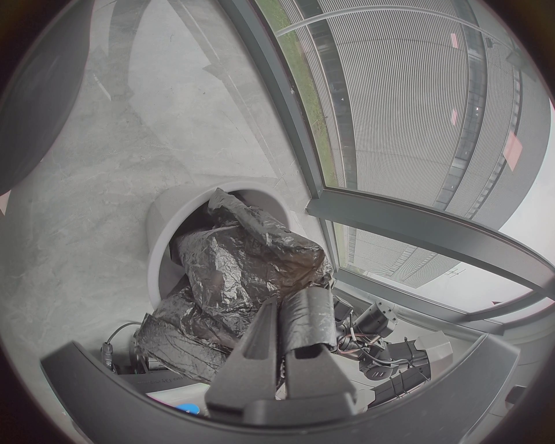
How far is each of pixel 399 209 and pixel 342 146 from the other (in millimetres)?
381

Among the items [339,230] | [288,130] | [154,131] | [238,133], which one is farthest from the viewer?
[339,230]

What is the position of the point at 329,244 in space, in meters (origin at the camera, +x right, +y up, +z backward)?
(0.443, -0.192, -1.241)

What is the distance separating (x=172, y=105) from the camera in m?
0.224

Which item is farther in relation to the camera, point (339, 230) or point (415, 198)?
point (339, 230)

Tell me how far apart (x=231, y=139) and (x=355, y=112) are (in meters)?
0.408

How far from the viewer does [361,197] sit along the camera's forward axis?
26.61 inches

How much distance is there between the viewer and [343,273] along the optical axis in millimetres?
1920

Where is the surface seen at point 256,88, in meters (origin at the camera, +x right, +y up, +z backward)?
(-0.064, 0.407, -0.356)

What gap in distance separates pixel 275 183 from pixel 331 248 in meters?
0.942

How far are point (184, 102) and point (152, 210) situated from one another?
242 mm

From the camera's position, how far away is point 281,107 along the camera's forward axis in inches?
16.89

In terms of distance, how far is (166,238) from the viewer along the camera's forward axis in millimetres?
108

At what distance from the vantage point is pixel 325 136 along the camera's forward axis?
53.8cm

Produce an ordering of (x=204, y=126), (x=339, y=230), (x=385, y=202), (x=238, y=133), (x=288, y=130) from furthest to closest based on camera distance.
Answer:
(x=339, y=230) > (x=385, y=202) > (x=288, y=130) > (x=238, y=133) > (x=204, y=126)

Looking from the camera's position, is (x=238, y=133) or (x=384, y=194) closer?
(x=238, y=133)

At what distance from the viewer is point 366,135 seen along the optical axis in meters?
0.439

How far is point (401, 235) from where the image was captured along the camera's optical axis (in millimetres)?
522

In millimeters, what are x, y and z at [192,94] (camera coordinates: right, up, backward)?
(-191, 287, -244)

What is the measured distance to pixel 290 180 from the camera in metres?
0.619

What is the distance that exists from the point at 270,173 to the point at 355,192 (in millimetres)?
455

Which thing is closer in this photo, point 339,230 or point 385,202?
point 385,202

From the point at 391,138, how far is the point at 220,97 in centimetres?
54.3
